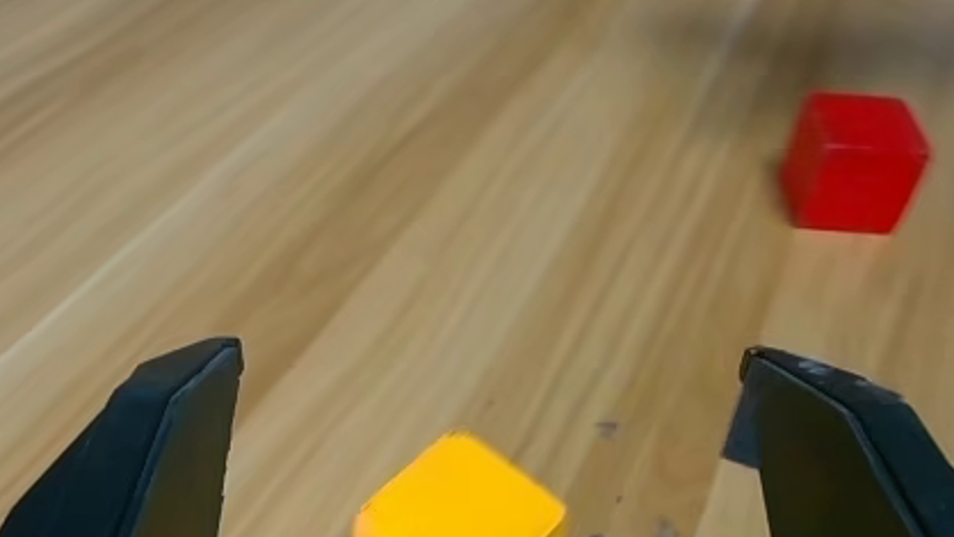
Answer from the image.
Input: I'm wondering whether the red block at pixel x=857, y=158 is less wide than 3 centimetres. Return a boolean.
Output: false
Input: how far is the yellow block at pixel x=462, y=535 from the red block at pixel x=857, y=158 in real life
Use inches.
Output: 9.2
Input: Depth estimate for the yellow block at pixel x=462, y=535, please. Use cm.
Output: 21.9
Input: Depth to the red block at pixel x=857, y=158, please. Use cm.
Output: 34.8
